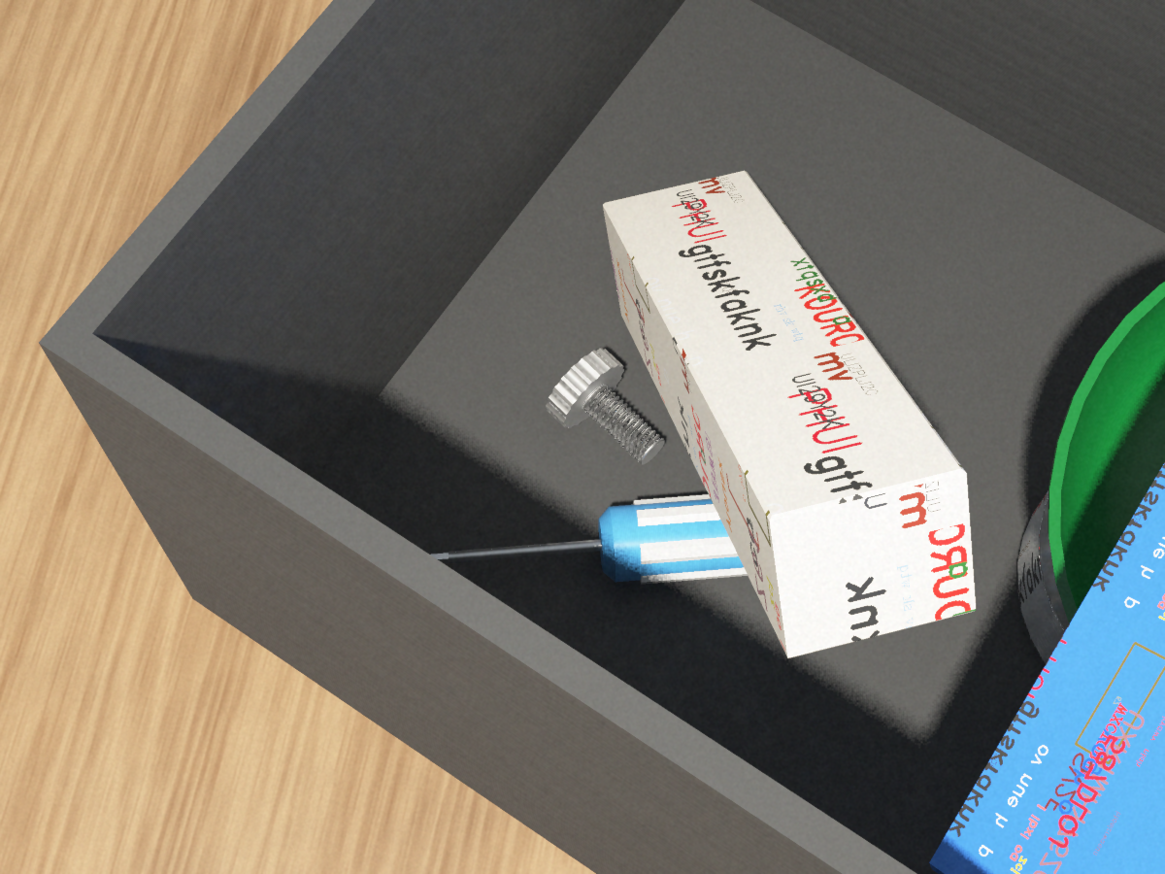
Operator: How far would I have to move to get from the bolt at (602,404) to point (923,520) in a straight line? In centimetres, please. Format: JSON
Robot: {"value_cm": 15.0}
Operator: From this vantage point, how far off is the box at (791,419)? In centimetres, please. Format: JSON
Robot: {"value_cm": 42.5}
Operator: From this vantage point, how far off is the bolt at (602,404)? In centimetres, please. Format: JSON
Robot: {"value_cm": 53.3}
Operator: Report the depth value at point (64,737). In centimetres, please. Format: JSON
Robot: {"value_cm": 51.6}
